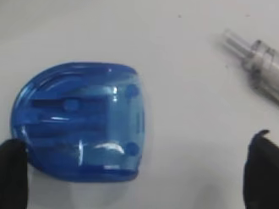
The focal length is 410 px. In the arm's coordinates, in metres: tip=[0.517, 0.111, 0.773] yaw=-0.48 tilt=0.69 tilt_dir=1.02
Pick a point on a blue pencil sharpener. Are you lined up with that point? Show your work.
Blue pencil sharpener: at (82, 123)
Where the gripper would land if it went straight down: (135, 168)
Offset right in the image ≈ -0.015 m
Offset up in the image ≈ 0.012 m
Image right, in the arm's axes = (cos(yaw), sin(yaw)) = (cos(-0.48), sin(-0.48)) = (0.887, -0.462)
Image up, in the arm's axes = (-sin(yaw), cos(yaw)) = (0.462, 0.887)
Move = offset right · image right + offset up · image up = -0.015 · (0.887, -0.462) + 0.012 · (0.462, 0.887) = (-0.008, 0.018) m
Target = tip + move = (0.517, 0.111) + (-0.008, 0.018) = (0.509, 0.129) m
Length of the move = √((-0.008)² + 0.018²) = 0.01970 m
Lined up (within 0.02 m)? 0.01970 < 0.02, so yes
